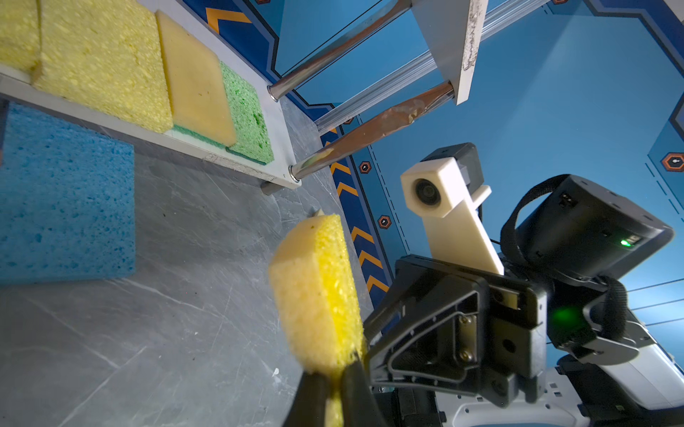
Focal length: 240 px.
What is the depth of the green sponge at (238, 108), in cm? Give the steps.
Actual size: about 11.8 cm
Opposite edges: (229, 68), (251, 159)
Size in pixels = sqrt((251 - 229)^2 + (159 - 68)^2) = 94 px
Depth = focal length * actual size / size in pixels = 240 * 11.8 / 94 = 30.1 cm
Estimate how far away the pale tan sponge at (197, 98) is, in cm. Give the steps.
Actual size: about 11.9 cm
Opposite edges: (181, 26), (207, 142)
Size in pixels = sqrt((207 - 181)^2 + (142 - 26)^2) = 119 px
Depth = focal length * actual size / size in pixels = 240 * 11.9 / 119 = 24.0 cm
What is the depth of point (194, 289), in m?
0.259
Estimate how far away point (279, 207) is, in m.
0.463
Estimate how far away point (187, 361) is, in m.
0.229
